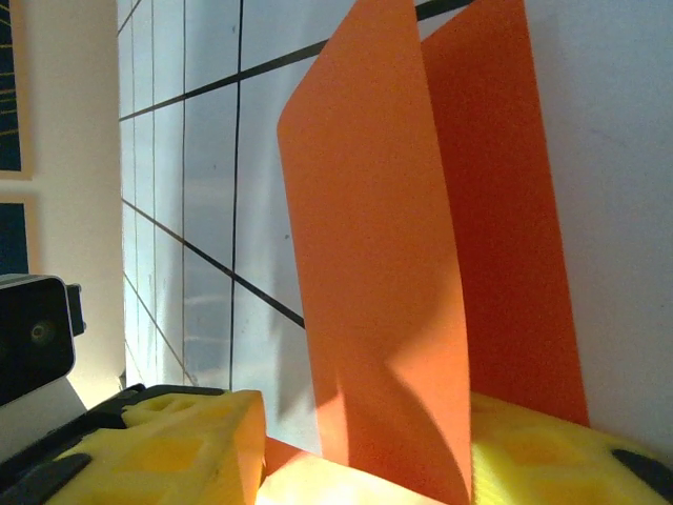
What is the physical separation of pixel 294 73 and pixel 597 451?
148 mm

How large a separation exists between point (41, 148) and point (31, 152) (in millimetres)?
13

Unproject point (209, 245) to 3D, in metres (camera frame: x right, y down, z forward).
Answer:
(-0.077, -0.007, 0.252)

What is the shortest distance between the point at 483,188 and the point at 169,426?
0.08 metres

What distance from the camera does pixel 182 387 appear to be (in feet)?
0.59

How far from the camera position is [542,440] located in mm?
69

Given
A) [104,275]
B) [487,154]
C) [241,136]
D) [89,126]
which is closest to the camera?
[487,154]

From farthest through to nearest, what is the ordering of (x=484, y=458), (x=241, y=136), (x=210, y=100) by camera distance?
(x=210, y=100)
(x=241, y=136)
(x=484, y=458)

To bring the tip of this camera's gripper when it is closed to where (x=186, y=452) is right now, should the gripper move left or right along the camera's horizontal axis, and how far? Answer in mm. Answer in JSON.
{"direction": "left", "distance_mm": 28}

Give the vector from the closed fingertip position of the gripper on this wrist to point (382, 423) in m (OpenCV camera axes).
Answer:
(0.010, 0.009, 0.014)

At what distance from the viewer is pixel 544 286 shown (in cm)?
8.1

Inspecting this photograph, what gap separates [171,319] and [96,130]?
0.38 metres

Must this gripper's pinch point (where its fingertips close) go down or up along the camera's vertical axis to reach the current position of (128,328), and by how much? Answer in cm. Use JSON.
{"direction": "down", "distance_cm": 6.2}

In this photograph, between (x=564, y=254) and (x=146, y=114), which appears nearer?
(x=564, y=254)

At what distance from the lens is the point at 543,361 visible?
8.2 centimetres

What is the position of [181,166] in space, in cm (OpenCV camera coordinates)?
(-11.0, -6.4, 29.4)

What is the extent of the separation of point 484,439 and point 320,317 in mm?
82

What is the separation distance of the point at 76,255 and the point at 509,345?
2.142ft

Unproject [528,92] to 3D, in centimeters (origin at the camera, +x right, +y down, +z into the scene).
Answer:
(3.8, -3.3, 8.1)

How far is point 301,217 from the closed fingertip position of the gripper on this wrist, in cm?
7.6

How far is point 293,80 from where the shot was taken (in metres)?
0.16

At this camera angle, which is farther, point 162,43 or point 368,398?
point 162,43

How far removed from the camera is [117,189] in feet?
1.97

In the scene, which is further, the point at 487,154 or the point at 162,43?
the point at 162,43

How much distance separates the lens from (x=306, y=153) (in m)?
0.14

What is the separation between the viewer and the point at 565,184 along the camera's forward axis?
0.08m

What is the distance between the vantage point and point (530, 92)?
0.266ft
